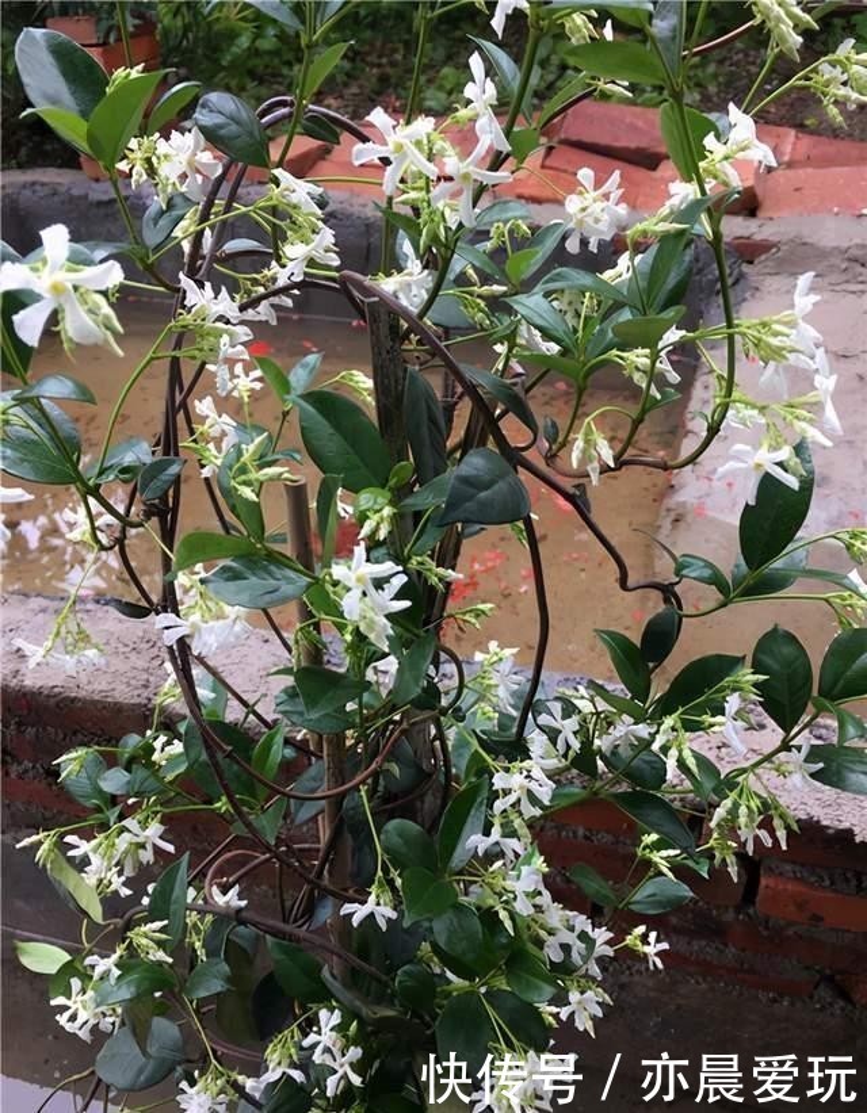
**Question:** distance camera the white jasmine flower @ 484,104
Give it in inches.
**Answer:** The depth of the white jasmine flower @ 484,104 is 19.9 inches.

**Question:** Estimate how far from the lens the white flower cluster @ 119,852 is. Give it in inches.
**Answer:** From the look of it, the white flower cluster @ 119,852 is 24.4 inches from the camera.

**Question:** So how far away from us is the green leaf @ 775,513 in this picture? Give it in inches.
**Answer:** The depth at the green leaf @ 775,513 is 22.4 inches.

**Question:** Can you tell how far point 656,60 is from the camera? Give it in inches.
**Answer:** In camera coordinates, point 656,60 has a depth of 19.1 inches.

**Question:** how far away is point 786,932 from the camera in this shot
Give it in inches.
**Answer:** The estimated depth of point 786,932 from the camera is 33.1 inches.

